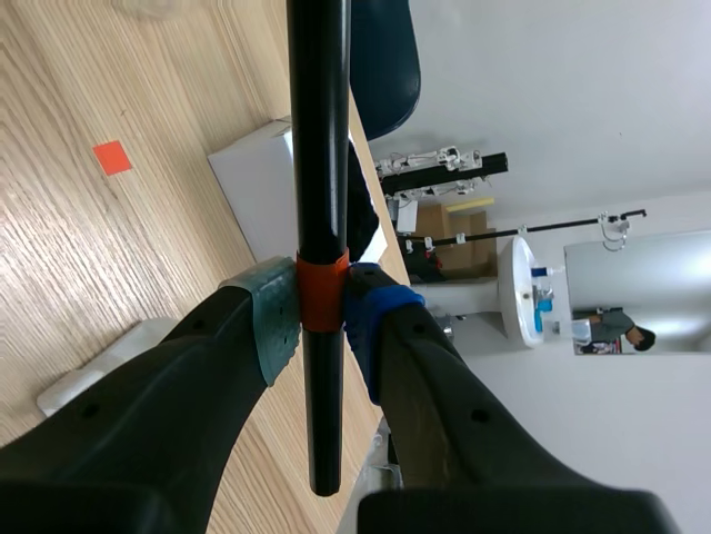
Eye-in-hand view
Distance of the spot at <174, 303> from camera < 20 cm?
no
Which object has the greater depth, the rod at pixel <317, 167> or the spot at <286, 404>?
the spot at <286, 404>
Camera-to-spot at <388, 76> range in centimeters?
about 62.8 cm
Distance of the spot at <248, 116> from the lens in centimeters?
about 39.9 cm
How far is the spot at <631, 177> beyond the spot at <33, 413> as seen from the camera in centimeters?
about 187.7 cm
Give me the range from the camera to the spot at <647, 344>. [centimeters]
about 217.0 cm
